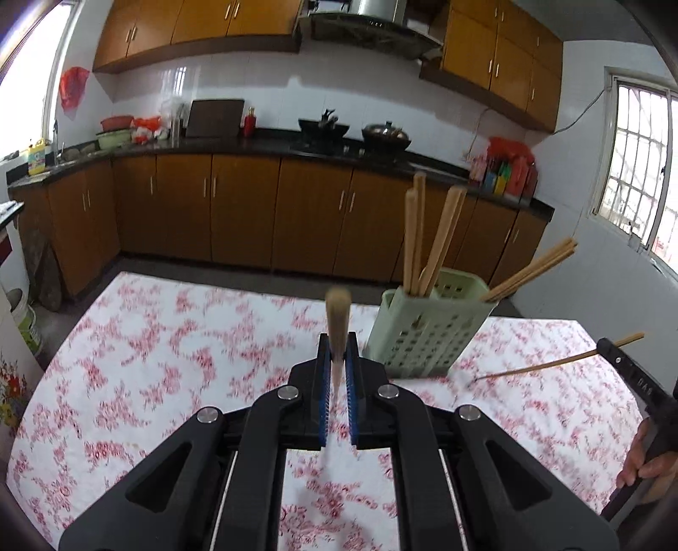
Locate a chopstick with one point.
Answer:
(337, 322)

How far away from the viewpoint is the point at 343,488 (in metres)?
0.192

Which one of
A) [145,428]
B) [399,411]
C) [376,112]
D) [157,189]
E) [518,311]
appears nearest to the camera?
[399,411]

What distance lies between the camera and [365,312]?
438 millimetres

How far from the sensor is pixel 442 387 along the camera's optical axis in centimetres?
32.5

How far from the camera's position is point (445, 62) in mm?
1099

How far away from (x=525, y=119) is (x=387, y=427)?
233.6 centimetres

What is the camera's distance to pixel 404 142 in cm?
140.2

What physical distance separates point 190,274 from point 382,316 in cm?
148.4

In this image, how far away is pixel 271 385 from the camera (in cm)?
28.6

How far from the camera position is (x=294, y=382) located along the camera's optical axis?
9.1 cm

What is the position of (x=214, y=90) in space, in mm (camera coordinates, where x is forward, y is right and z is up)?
(1377, -893, 1330)

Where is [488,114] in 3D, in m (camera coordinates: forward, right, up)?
(1.571, 1.225, 1.316)

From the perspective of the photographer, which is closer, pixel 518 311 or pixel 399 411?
pixel 399 411

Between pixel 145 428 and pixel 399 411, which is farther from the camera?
pixel 145 428

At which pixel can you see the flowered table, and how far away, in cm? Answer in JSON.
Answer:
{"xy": [170, 365], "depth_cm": 26.6}

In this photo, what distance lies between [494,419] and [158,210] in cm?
172.9

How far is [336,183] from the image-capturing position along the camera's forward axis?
130.9cm

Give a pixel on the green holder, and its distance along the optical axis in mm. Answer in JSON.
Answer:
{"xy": [428, 335], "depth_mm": 287}

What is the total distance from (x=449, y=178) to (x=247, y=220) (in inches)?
51.76
